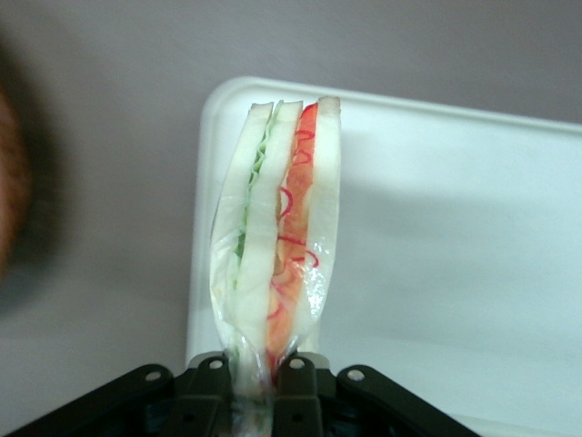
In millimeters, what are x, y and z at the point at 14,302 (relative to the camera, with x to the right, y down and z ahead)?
(-247, 70, 310)

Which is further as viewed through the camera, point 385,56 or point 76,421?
point 385,56

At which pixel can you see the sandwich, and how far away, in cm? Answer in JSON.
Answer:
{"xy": [277, 228], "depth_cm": 14.0}

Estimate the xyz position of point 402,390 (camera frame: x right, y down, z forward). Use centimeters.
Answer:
(3.2, 4.9, 10.3)

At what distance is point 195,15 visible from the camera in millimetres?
241

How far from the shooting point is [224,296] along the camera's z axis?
0.132m

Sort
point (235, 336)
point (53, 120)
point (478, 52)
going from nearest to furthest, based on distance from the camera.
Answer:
point (235, 336) < point (478, 52) < point (53, 120)

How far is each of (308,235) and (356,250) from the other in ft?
0.472

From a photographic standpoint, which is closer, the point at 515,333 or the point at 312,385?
the point at 312,385

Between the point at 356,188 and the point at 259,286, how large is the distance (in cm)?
15.3

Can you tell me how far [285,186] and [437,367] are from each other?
0.238 metres

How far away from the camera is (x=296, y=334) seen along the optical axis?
0.126 m

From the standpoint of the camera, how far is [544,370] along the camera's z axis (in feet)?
0.951

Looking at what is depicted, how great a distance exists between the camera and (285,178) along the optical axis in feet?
0.496

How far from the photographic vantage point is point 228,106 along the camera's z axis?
254 millimetres

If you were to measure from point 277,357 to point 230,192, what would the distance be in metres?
0.071

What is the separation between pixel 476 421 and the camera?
0.308 meters

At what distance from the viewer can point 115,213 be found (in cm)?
28.1
